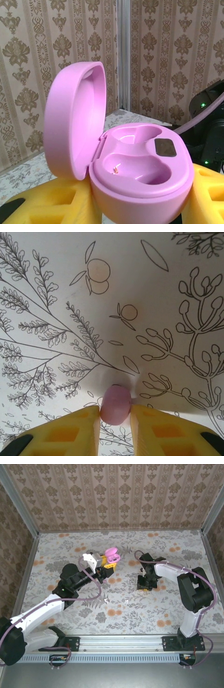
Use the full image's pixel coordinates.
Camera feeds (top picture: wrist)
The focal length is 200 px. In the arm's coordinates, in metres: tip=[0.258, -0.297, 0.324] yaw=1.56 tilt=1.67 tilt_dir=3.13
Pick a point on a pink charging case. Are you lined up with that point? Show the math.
Pink charging case: at (143, 170)
Going straight down, the gripper lands at: (141, 174)
Error right in the picture ~ 0.000 m
Error up in the picture ~ -0.012 m (measured in the arm's xy plane; from this camera angle, the point appears above the landing spot)
Picture right, in the arm's axes = (cos(yaw), sin(yaw)) = (cos(1.56), sin(1.56)) = (0.011, 1.000)
Picture up, in the arm's axes = (-sin(yaw), cos(yaw)) = (-1.000, 0.011)
Move = error right * picture right + error up * picture up = 0.000 * (0.011, 1.000) + (-0.012) * (-1.000, 0.011) = (0.012, 0.000) m
Goal = tip + move = (0.258, -0.297) + (0.012, 0.000) = (0.270, -0.297) m
Length of the move = sqrt(0.012**2 + 0.000**2) = 0.012 m
Lined up (within 0.02 m)? 0.012 < 0.02, so yes
